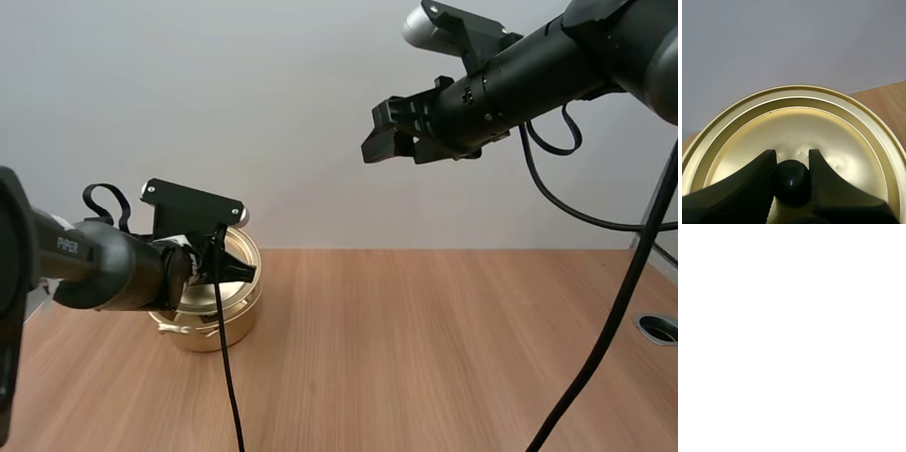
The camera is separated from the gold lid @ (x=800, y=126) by 0.160 metres.
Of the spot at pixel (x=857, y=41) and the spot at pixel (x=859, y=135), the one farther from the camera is the spot at pixel (x=857, y=41).
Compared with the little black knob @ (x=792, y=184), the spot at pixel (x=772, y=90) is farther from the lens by 0.059 metres.
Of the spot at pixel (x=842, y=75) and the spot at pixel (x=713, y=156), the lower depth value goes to the spot at pixel (x=713, y=156).
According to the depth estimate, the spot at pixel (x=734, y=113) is 0.161 metres from the camera.
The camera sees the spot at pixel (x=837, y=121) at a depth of 0.156 metres.
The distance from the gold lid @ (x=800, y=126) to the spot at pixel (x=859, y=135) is 0.051 metres.
